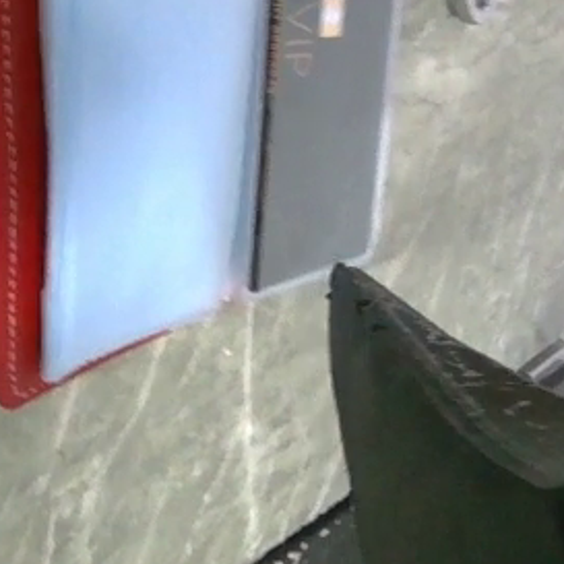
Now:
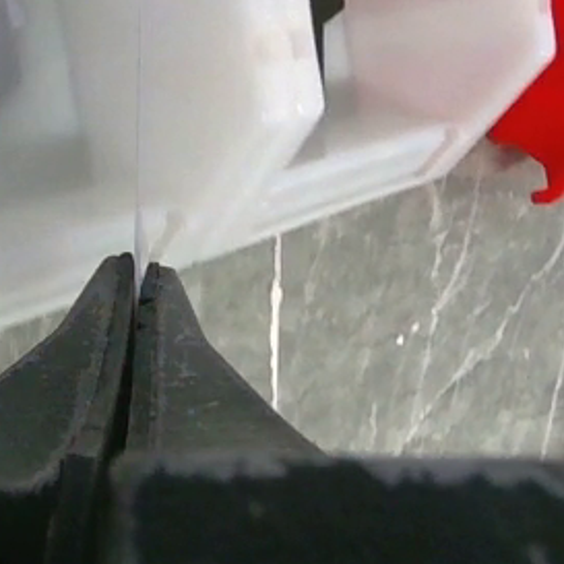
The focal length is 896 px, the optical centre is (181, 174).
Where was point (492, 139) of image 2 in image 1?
out of view
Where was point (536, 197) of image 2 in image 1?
out of view
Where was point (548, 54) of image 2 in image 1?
out of view
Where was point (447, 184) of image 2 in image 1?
out of view
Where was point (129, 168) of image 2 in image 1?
out of view
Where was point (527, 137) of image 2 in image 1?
out of view
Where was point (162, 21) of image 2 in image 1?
out of view
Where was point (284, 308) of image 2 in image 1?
out of view
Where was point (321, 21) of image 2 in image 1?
out of view
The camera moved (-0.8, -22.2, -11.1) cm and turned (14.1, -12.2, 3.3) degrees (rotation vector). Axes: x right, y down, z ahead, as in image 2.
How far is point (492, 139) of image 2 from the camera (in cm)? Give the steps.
In image 1: out of view, so can't triangulate
Depth by eye ≈ 39.2 cm
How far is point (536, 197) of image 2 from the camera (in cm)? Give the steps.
In image 1: out of view, so can't triangulate
Depth by eye ≈ 37.3 cm
